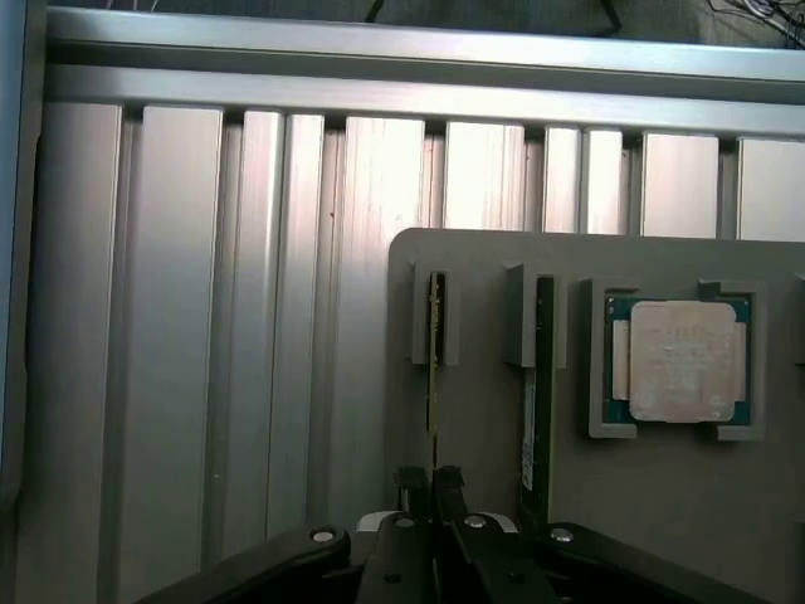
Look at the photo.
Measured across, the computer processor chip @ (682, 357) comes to 38 millimeters.
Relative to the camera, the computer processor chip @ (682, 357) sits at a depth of 175 millimeters.
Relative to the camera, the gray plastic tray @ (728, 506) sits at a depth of 188 millimeters.
